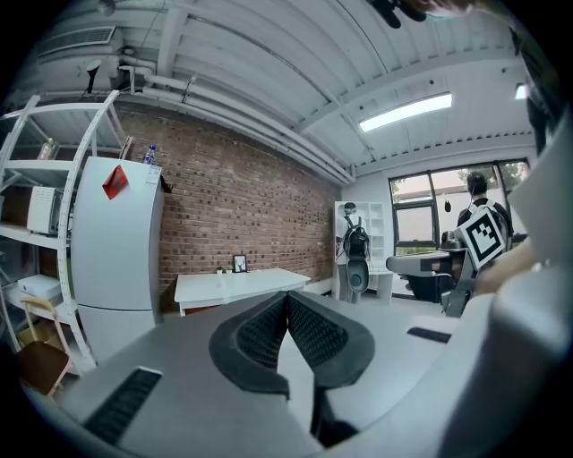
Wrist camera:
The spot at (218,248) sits 1.37 m from the camera.
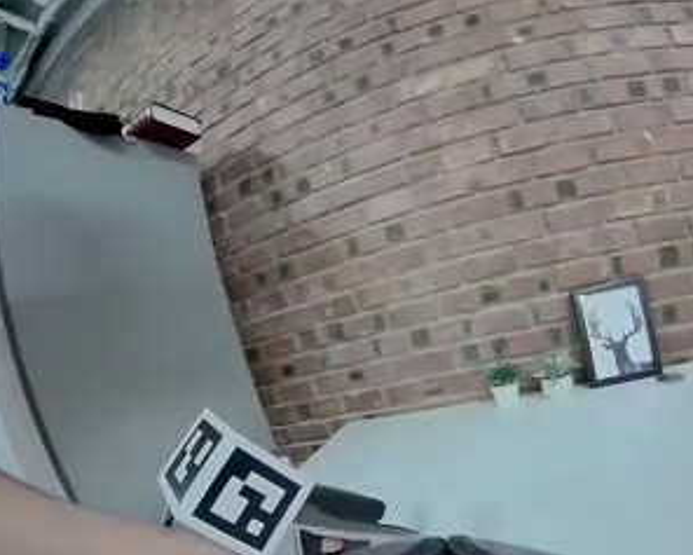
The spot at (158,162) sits 0.81 m from the camera.
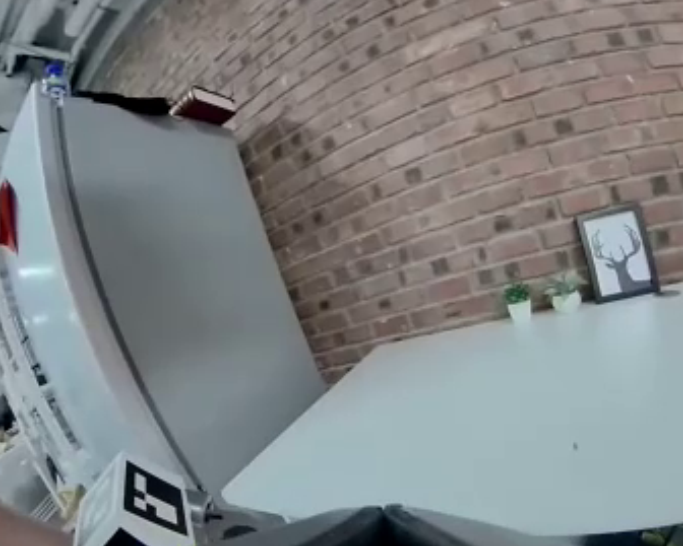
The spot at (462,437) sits 0.30 m from the camera.
